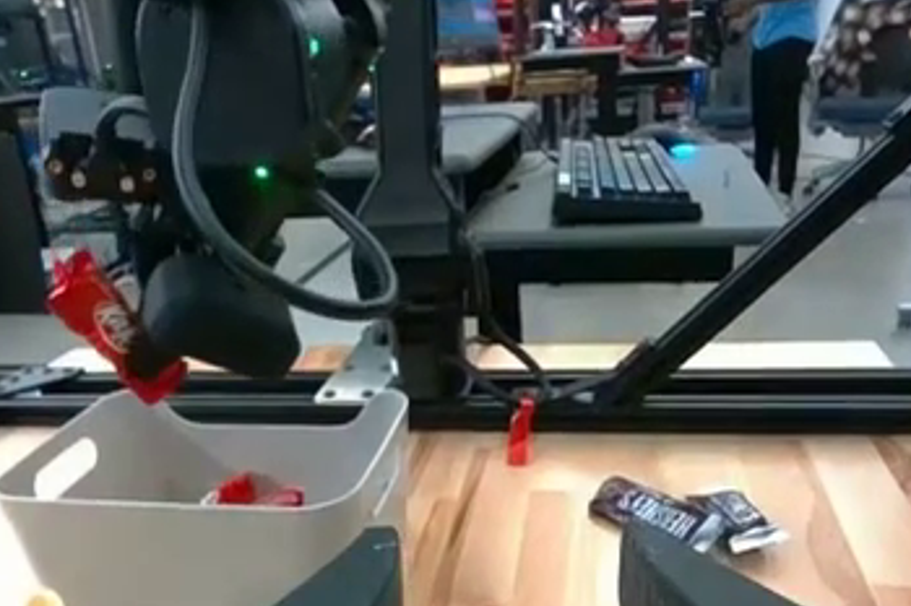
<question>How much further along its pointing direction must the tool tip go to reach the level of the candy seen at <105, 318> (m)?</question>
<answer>I'd say 0.251 meters.</answer>
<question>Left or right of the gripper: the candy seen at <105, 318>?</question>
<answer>Hmm, left.</answer>
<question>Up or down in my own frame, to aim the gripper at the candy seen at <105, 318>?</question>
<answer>The gripper should go down.</answer>
